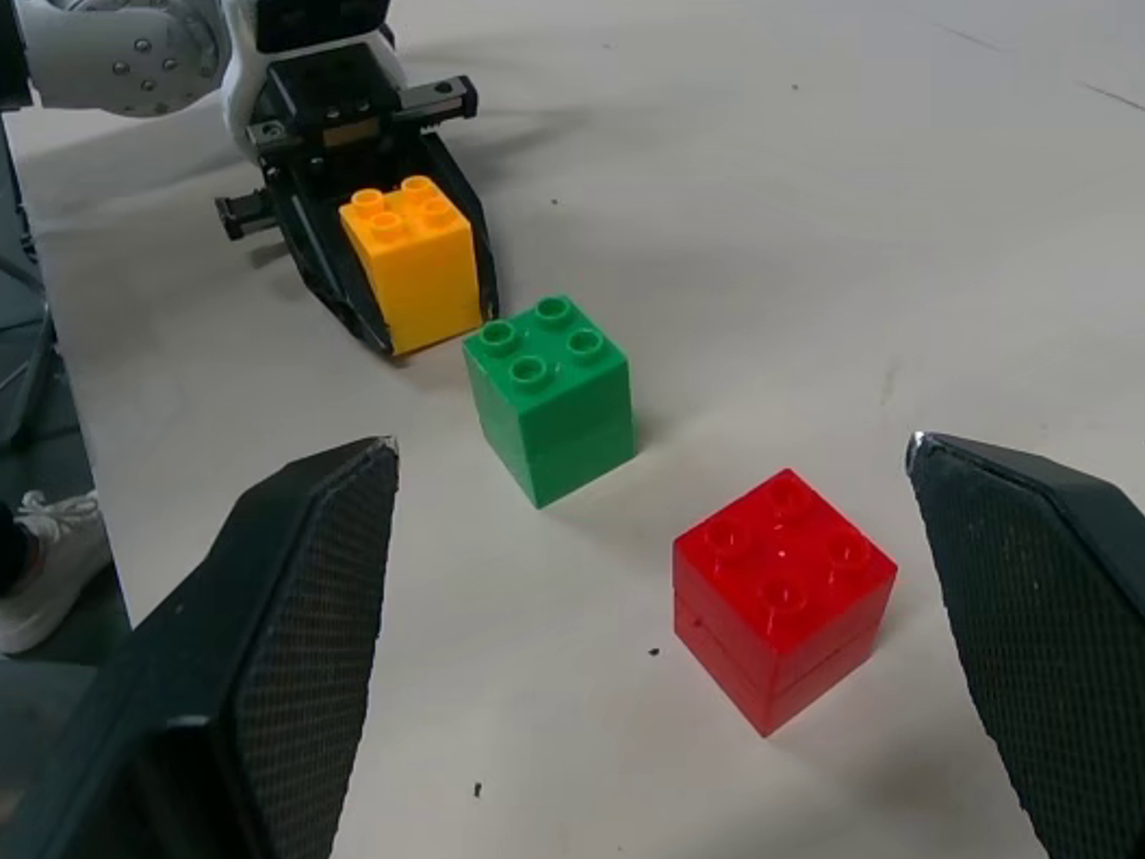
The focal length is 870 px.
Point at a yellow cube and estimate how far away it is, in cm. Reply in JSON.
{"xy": [413, 239], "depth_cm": 24.3}
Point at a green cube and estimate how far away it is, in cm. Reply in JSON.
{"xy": [551, 380], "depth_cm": 20.2}
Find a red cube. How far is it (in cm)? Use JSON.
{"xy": [783, 588], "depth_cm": 15.8}
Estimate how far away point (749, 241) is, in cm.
29.0
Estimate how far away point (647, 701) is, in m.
0.18
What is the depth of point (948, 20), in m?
0.39
